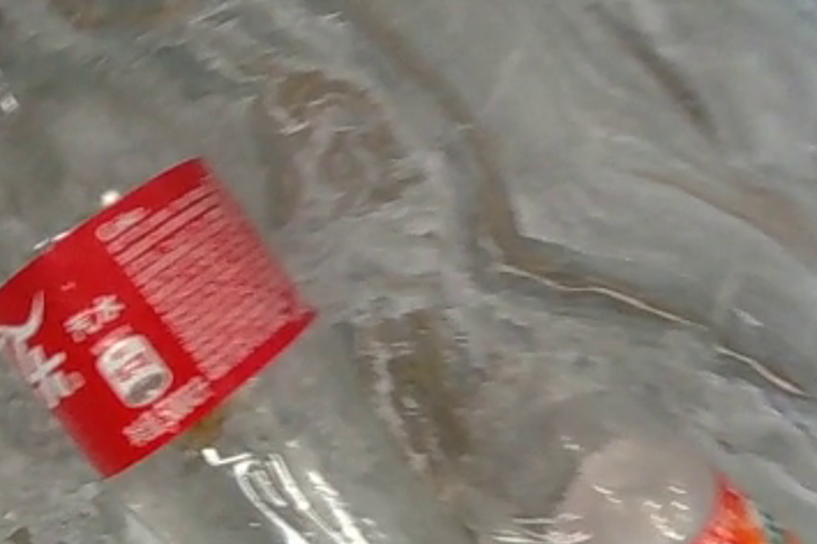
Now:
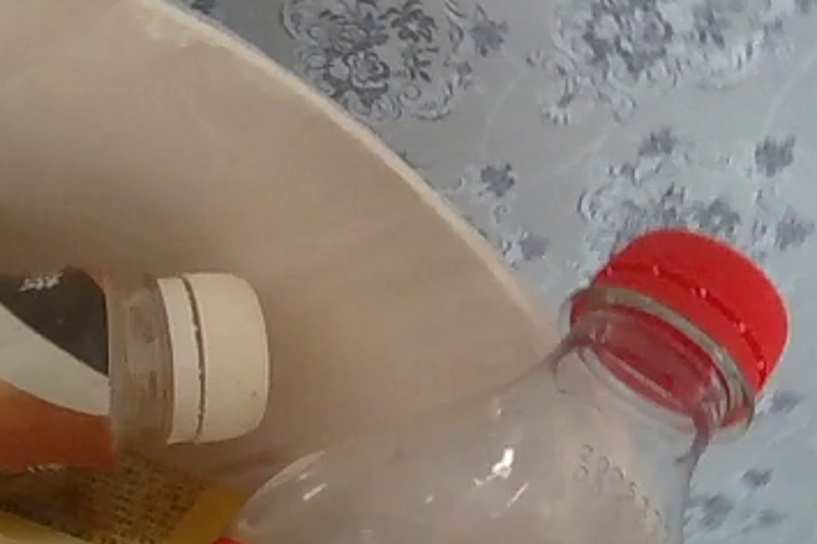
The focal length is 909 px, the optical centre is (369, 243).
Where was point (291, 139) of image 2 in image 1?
out of view
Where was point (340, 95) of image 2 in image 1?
out of view
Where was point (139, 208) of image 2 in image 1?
out of view
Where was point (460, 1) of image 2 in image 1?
out of view
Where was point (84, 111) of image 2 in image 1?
out of view
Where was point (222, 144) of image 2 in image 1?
out of view
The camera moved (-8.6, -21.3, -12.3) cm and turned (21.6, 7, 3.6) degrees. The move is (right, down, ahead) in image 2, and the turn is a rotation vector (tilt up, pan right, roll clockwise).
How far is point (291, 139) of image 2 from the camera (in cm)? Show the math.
In image 1: out of view, so can't triangulate
Estimated depth ~ 16.7 cm
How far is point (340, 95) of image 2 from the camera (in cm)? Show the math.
In image 1: out of view, so can't triangulate
Estimated depth ~ 30.5 cm
